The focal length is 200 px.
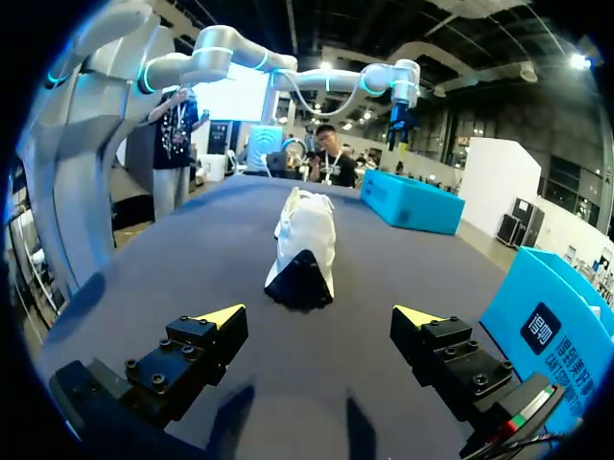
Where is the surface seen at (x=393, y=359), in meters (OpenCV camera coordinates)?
(0.081, 0.137, 0.181)

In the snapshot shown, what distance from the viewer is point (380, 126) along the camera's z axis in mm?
6518

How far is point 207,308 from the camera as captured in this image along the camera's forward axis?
205 mm

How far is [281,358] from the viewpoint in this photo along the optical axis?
0.169 m

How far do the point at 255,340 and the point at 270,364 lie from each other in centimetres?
3.3

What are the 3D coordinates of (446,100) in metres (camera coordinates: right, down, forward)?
(4.285, -4.600, 4.687)

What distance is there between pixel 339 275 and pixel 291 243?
0.130m

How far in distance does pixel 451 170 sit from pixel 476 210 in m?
1.832

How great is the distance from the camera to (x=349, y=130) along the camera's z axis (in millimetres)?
6687

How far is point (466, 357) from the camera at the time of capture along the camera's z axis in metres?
0.049

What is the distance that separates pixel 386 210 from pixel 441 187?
272.60 inches

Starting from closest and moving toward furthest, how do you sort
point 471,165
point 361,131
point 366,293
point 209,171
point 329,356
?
point 329,356 → point 366,293 → point 209,171 → point 471,165 → point 361,131

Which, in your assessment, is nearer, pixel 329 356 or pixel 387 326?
pixel 329 356

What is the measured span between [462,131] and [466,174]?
5.169ft

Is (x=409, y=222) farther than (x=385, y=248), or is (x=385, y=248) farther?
(x=409, y=222)

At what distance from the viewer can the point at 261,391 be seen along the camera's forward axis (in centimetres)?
13.2

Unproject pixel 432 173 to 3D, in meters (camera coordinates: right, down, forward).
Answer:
(3.970, -2.190, 6.147)

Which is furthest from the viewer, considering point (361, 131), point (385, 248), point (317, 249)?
point (361, 131)

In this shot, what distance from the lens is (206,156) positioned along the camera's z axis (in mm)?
3634

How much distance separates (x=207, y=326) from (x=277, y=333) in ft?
0.460

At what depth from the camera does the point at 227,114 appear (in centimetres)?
155.7

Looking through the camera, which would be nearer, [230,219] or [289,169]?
[230,219]

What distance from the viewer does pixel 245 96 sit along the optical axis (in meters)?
1.533
